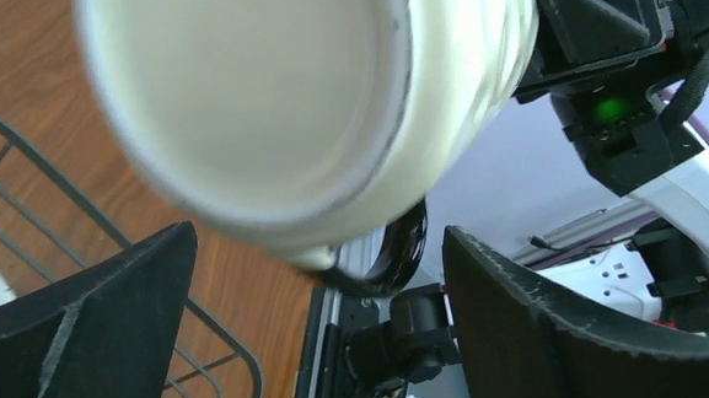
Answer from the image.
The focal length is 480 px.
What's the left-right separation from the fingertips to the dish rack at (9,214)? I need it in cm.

24.2 cm left

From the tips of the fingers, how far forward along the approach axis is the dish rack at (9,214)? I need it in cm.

12.5 cm

